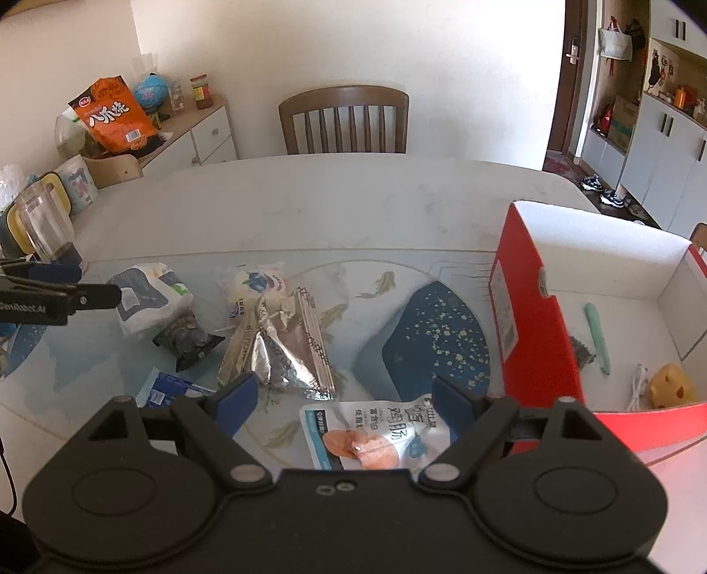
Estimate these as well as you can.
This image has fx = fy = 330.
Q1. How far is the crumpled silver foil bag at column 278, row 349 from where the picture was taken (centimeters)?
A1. About 25.6 cm.

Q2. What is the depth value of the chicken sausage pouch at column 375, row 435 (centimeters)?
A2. Roughly 22.9 cm from the viewpoint.

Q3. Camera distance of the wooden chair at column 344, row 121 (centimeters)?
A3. Maybe 109.0 cm.

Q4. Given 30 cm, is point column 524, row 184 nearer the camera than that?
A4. No

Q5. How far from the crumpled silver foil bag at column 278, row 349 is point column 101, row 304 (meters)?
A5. Looks like 0.146 m.

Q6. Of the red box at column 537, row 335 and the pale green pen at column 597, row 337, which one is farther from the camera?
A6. The pale green pen is deeper.

